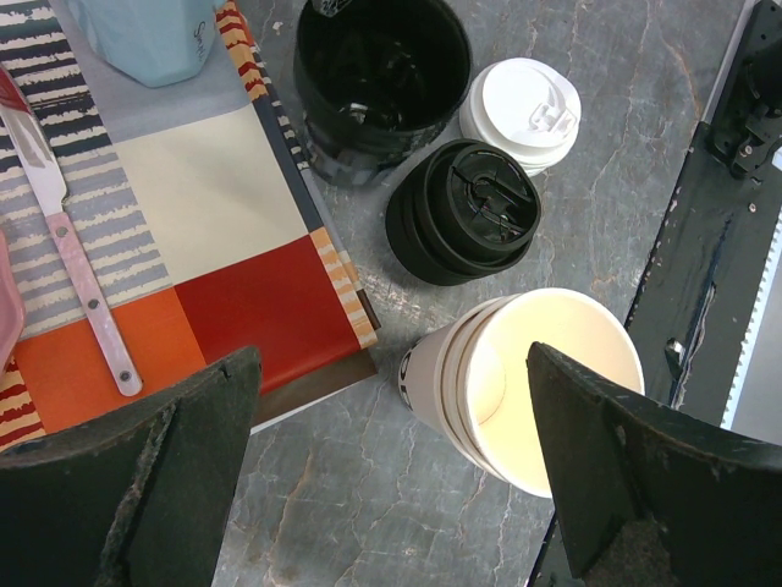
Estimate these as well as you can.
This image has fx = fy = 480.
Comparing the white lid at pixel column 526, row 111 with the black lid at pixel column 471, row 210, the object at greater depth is the white lid.
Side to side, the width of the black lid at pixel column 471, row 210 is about 4.0 inches.
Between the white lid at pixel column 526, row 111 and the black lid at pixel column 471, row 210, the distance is 4.6 inches.
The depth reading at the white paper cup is 12.1 inches.
